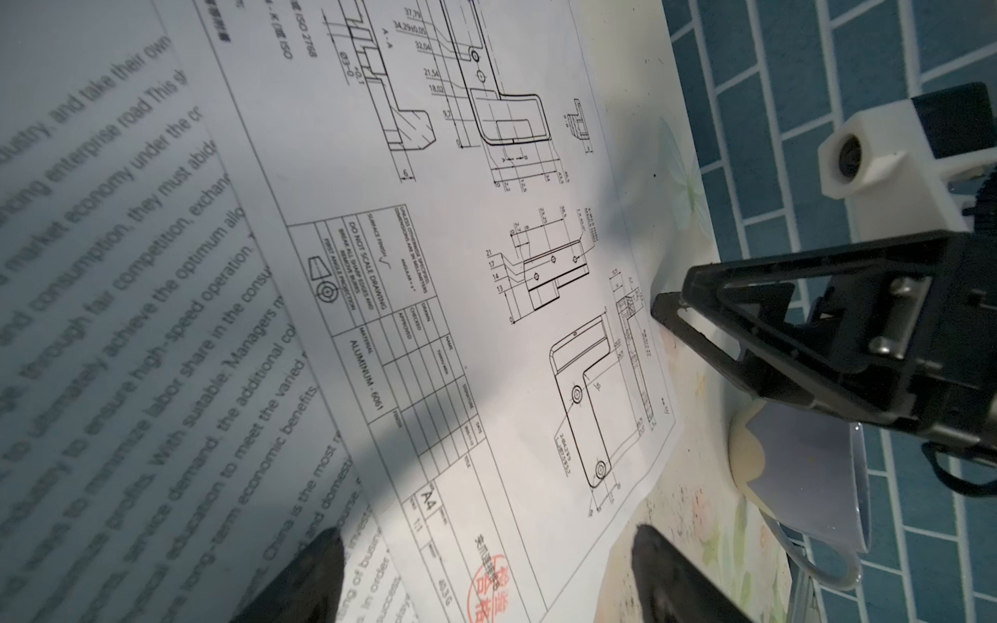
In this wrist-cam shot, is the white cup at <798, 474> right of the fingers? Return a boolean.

true

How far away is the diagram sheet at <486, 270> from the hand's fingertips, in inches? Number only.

3.5

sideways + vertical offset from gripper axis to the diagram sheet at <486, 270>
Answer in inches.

0.1 right; 1.9 up

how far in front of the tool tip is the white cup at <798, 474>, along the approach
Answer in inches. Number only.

5.2

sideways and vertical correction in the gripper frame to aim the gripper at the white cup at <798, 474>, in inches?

9.6 right; 4.8 down

